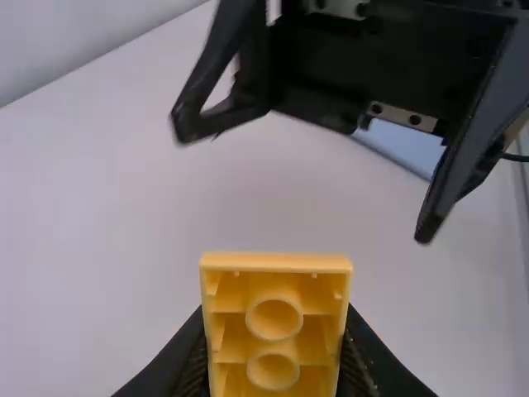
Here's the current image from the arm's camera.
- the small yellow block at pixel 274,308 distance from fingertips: 1.7 cm
